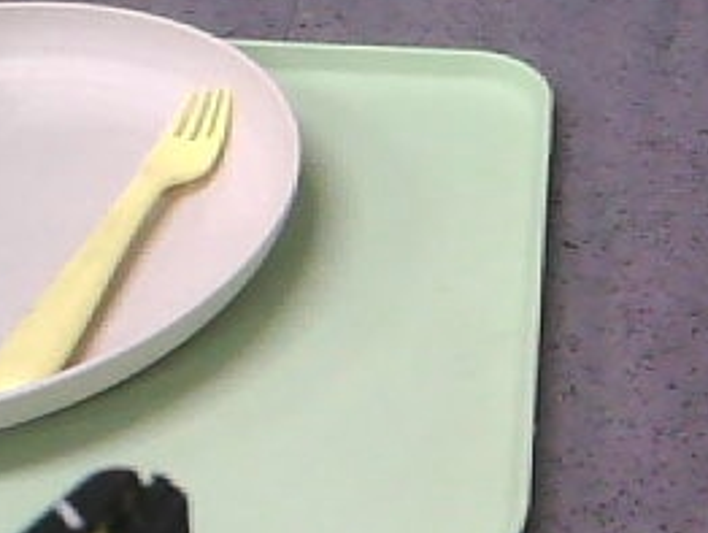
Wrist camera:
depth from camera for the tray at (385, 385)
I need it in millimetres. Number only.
404
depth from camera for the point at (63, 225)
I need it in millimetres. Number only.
473
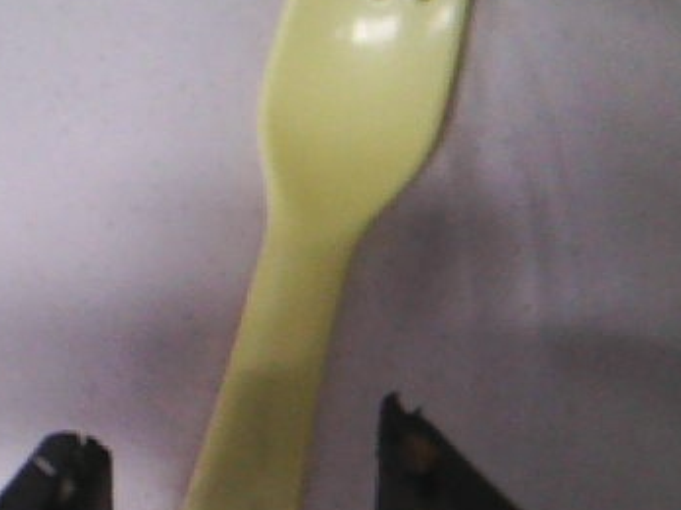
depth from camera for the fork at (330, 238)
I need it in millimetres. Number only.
138
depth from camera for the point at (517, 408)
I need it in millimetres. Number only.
146
